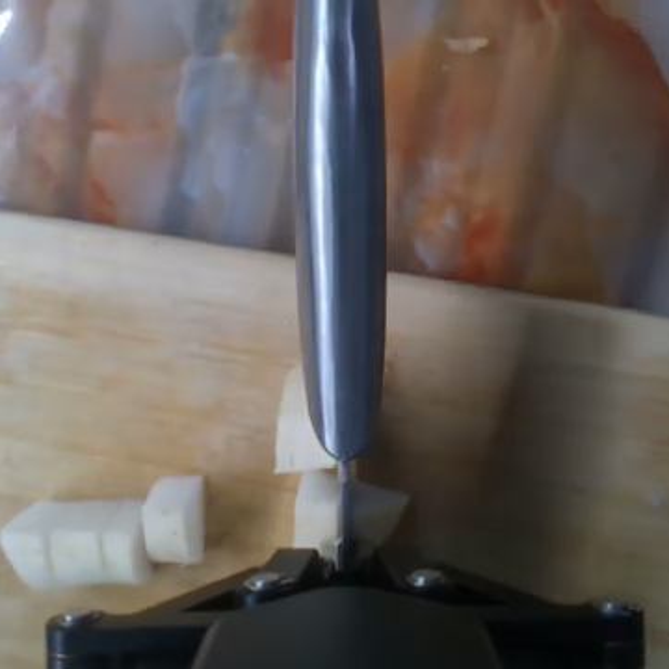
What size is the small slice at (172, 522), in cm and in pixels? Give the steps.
Real span ≈ 2.6 cm
Edges: (172, 478), (172, 562)
Span in the image = 562 - 478 = 84 px
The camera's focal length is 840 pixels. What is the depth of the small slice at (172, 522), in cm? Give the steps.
Depth = focal length · real span / span in the image = 840 · 2.6 / 84 = 26.0 cm
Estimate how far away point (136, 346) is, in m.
0.28
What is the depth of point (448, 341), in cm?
26.9
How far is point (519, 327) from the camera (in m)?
0.27
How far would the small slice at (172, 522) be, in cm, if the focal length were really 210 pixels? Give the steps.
Depth = focal length · real span / span in the image = 210 · 2.6 / 84 = 6.5 cm
